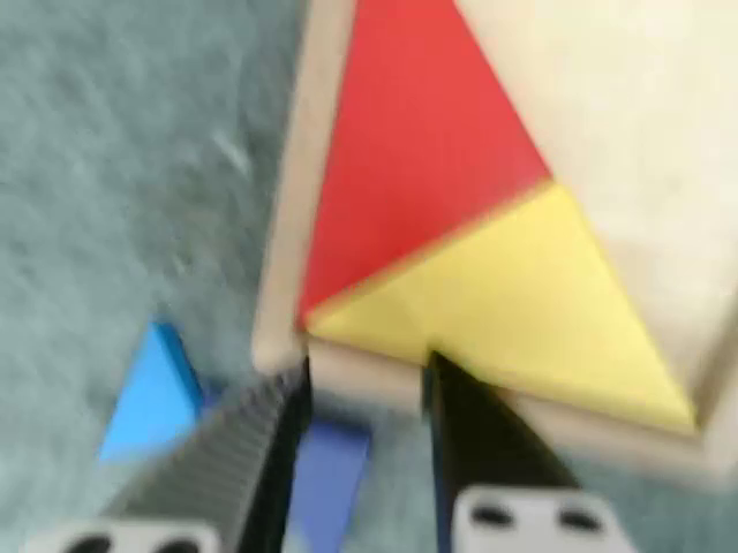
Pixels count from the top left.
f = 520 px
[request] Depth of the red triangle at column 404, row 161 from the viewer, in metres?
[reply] The depth is 0.117 m.
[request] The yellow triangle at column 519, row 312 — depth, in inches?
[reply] Around 4.9 in.
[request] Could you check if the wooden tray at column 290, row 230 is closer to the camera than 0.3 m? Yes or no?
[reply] yes
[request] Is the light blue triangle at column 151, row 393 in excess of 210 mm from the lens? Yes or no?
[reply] no
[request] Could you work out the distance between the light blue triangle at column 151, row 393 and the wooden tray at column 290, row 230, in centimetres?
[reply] Looks like 5.7 cm.
